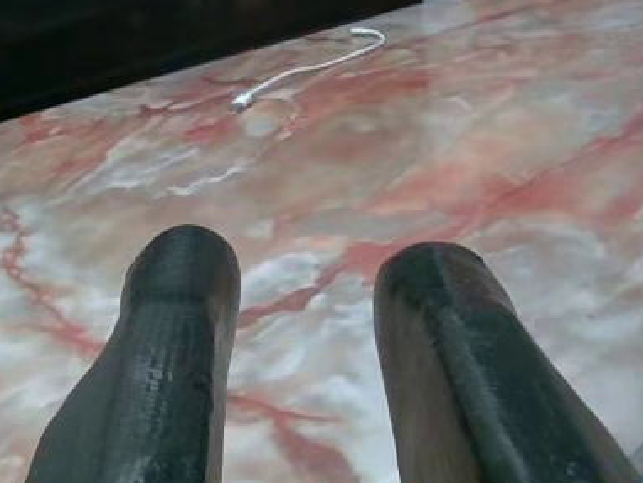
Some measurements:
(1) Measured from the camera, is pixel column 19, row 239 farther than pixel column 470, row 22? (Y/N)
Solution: N.
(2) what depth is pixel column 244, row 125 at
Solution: 0.579 metres.
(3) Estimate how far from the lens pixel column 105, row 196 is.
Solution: 0.503 metres.
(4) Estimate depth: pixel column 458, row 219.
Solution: 0.375 metres.
